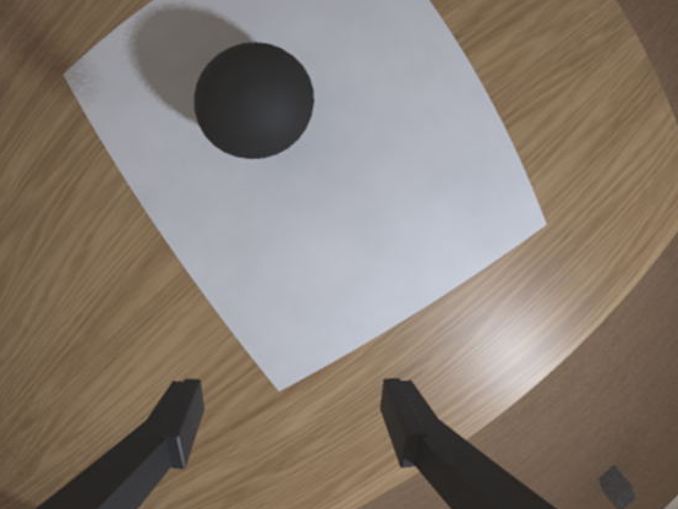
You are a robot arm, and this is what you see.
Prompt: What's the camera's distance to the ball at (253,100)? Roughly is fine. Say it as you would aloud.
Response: Seven inches.

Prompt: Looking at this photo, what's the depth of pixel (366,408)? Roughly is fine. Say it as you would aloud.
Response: Twelve inches.

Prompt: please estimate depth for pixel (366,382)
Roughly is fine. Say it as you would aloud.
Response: Twelve inches.

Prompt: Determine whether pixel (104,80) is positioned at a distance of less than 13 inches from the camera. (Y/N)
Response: Y.

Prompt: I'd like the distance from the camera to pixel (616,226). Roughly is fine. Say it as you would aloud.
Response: Twelve inches.

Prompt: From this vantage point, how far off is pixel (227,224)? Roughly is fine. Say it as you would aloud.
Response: Ten inches.

